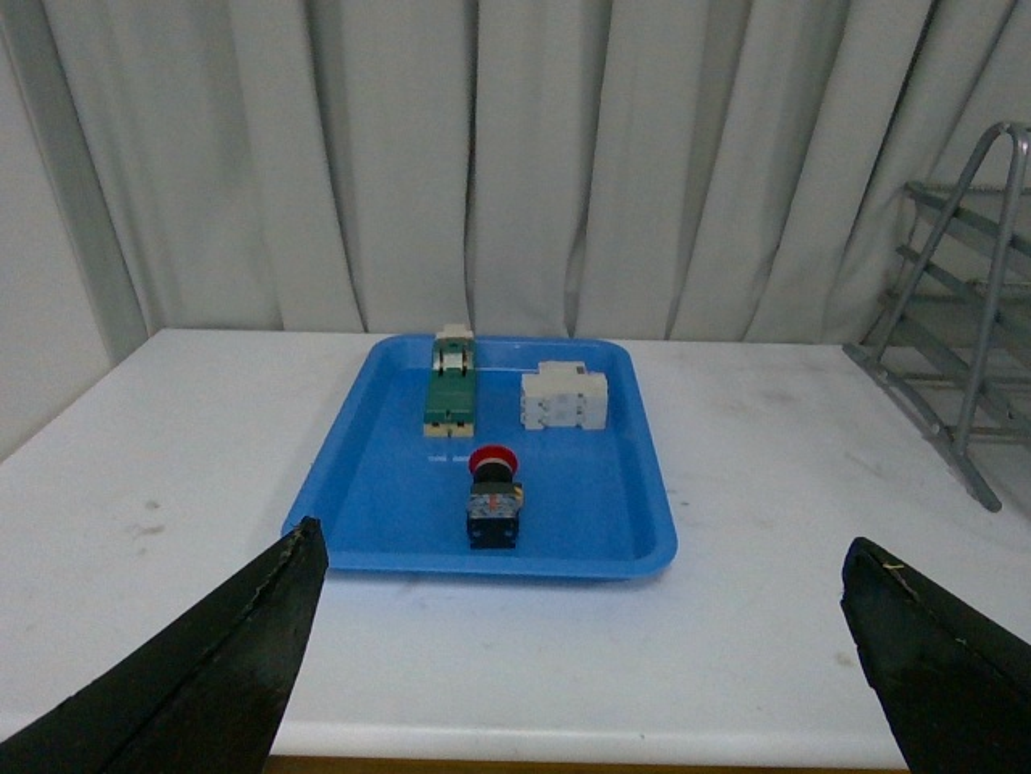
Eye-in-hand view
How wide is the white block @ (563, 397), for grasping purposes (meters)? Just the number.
0.079
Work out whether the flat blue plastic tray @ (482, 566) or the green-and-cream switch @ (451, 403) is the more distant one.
green-and-cream switch
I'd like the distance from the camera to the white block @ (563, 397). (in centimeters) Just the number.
58.5
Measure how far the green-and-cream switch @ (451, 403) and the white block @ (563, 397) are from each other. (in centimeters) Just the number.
10.0
